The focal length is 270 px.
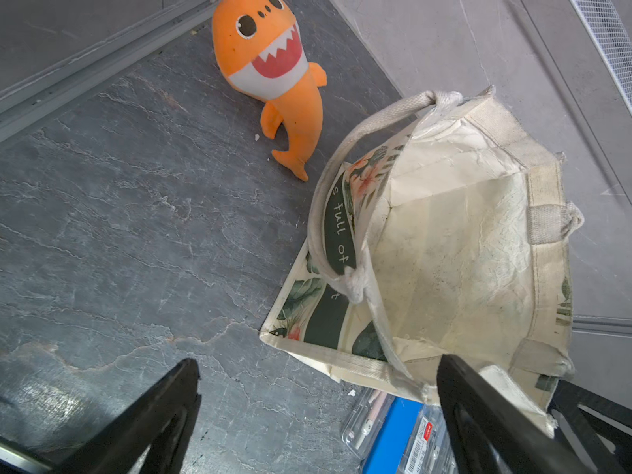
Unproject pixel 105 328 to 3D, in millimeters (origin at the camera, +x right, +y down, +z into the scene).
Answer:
(-213, 86, 274)

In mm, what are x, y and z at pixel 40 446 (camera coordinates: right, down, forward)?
(-241, 171, 241)

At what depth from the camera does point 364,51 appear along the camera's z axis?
0.516 metres

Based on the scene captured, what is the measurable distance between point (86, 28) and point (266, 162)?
24.5 centimetres

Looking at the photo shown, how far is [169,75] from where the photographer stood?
34.0 centimetres

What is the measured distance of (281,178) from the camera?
1.284 ft

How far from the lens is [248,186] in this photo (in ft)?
1.199

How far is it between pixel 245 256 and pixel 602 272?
89.5cm

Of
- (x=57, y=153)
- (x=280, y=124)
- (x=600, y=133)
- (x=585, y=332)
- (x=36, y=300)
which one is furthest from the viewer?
(x=585, y=332)

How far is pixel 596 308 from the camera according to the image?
76.7 centimetres

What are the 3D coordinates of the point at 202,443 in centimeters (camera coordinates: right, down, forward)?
(-12.3, 20.9, 29.7)

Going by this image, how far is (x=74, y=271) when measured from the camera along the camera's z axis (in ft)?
0.884

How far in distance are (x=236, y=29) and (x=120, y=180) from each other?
0.208 metres

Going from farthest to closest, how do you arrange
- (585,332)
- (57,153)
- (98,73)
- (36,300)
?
1. (585,332)
2. (98,73)
3. (57,153)
4. (36,300)

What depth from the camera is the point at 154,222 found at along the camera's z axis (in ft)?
1.010

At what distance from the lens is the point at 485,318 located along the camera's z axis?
0.968ft

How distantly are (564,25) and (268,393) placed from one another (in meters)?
0.648

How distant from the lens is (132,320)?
0.285 m

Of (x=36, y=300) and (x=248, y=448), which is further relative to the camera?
(x=248, y=448)

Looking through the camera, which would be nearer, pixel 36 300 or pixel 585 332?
pixel 36 300

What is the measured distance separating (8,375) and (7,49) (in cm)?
28.9

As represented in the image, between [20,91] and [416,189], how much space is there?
18.45 inches
